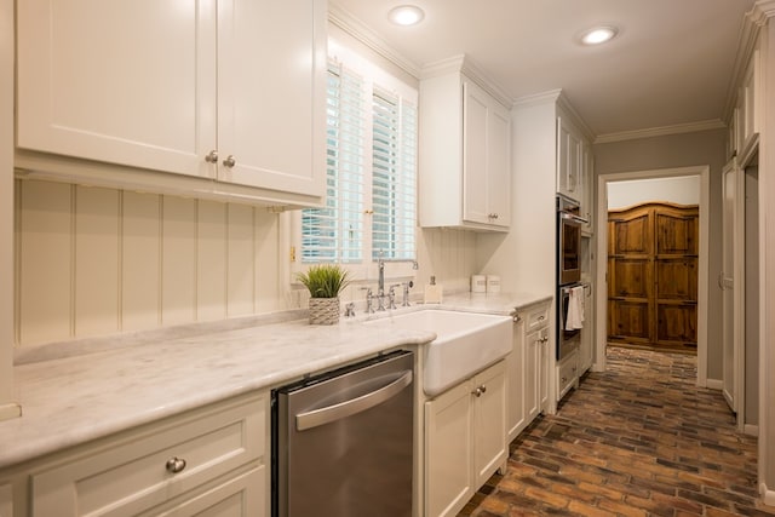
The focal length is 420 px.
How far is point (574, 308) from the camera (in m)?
3.352
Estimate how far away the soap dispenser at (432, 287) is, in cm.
272.9
